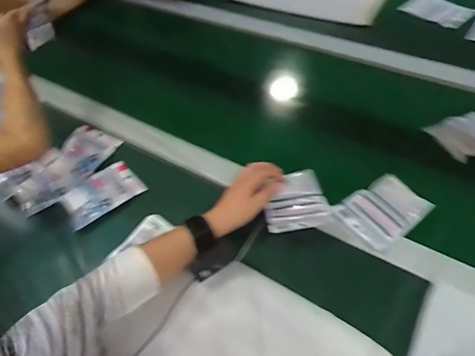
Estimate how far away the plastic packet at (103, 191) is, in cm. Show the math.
Opposite edges: (70, 222), (141, 180)
Actual size ≈ 15.2 cm
Size in pixels = √((141 - 70)² + (222 - 180)²) = 82 px
Focal length ≈ 350 px
Depth = focal length · actual size / size in pixels = 350 · 15.2 / 82 = 64.9 cm
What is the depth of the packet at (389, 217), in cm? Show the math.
Opposite edges: (354, 233), (404, 183)
Actual size ≈ 11.5 cm
Size in pixels = √((404 - 354)² + (233 - 183)²) = 71 px
Depth = focal length · actual size / size in pixels = 350 · 11.5 / 71 = 56.7 cm
